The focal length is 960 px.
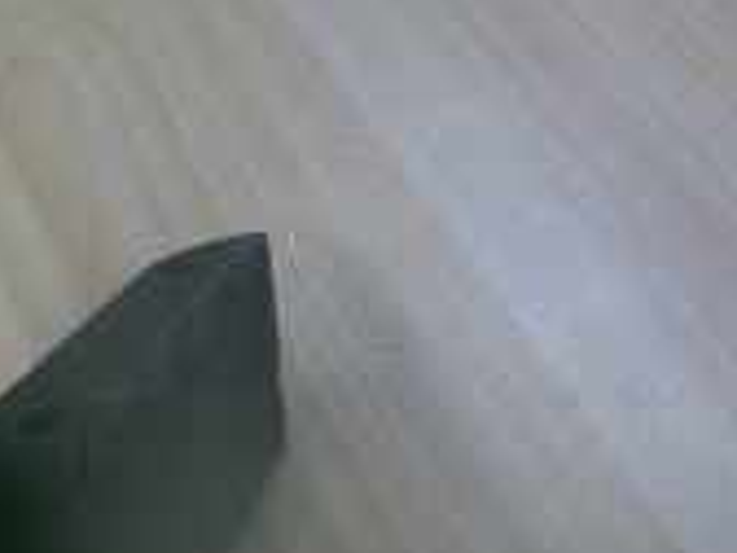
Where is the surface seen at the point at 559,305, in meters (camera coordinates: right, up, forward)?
(0.022, -0.003, 0.108)

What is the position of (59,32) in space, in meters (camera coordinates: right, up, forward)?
(-0.041, 0.034, 0.140)

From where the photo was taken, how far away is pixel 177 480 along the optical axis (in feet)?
0.240

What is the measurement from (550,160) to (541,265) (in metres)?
0.015

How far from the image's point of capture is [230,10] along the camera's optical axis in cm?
13.7

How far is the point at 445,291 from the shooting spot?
0.366ft

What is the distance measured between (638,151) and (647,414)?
0.112 ft

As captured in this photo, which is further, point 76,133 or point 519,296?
point 76,133

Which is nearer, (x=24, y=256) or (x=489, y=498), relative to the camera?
(x=489, y=498)

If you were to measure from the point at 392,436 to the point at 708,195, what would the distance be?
0.047m

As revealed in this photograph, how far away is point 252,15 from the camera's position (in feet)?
0.445

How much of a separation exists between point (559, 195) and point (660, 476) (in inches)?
1.42

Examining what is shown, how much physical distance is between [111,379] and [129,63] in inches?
3.09

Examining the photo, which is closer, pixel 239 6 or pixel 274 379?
pixel 274 379

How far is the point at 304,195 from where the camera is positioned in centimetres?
12.1

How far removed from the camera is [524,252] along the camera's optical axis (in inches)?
4.41

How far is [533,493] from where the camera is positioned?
0.100 meters

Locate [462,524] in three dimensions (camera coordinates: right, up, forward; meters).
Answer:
(0.010, -0.026, 0.100)

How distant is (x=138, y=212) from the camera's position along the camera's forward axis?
4.89 inches

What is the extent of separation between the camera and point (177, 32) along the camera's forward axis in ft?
0.447
